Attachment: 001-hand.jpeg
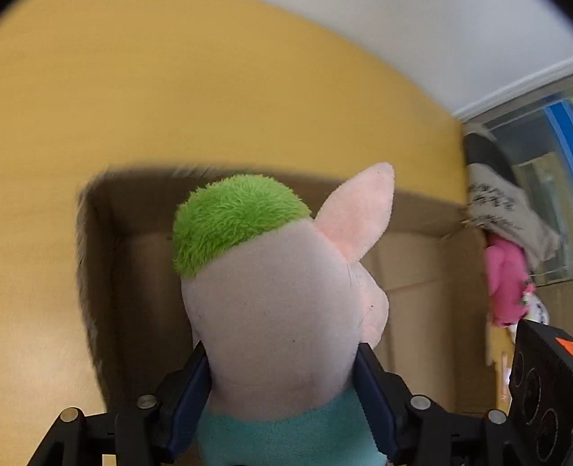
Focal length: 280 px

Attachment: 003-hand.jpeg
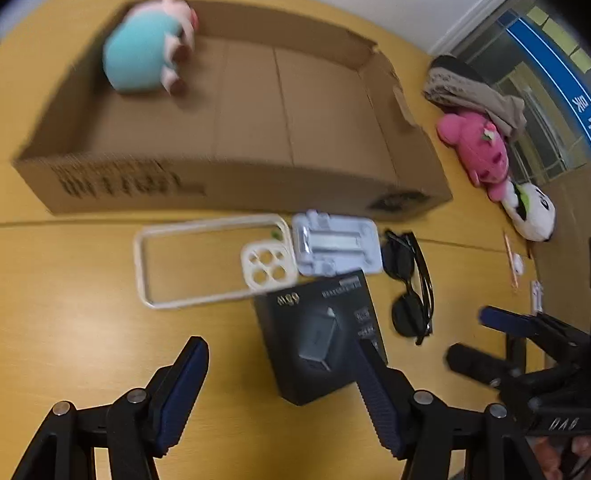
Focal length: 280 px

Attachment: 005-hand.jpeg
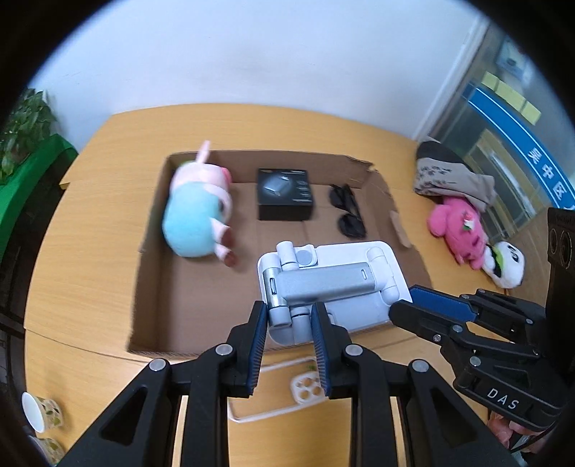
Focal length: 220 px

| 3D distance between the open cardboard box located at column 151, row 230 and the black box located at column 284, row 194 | 22.9 centimeters |
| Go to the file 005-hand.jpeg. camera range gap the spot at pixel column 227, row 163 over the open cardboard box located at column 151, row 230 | 12.3 centimeters |
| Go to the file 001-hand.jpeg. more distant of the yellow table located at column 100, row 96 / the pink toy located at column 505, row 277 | the pink toy |
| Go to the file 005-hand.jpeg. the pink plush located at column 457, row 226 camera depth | 44.3 centimeters |
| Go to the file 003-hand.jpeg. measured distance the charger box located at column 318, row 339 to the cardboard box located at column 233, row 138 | 23.7 centimeters |
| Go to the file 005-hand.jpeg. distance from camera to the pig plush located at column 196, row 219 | 27.6 centimeters |
